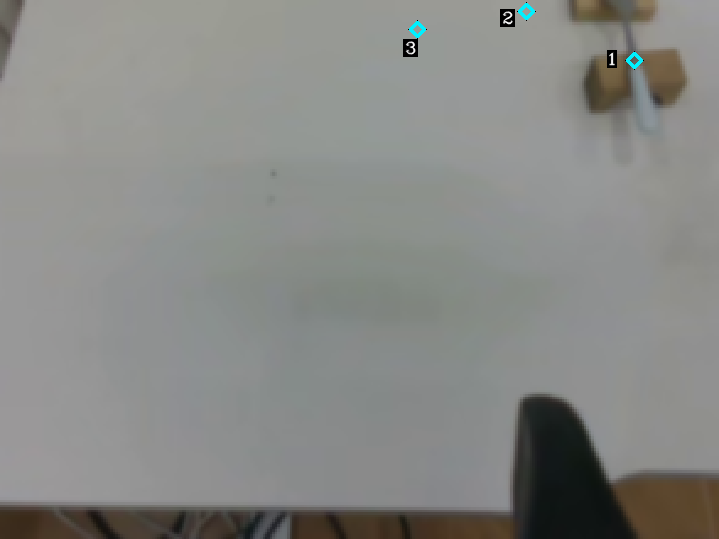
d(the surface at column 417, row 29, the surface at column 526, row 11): 8.8 centimetres.
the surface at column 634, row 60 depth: 55.3 centimetres.
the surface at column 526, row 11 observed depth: 61.4 centimetres.
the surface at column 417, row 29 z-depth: 61.1 centimetres.
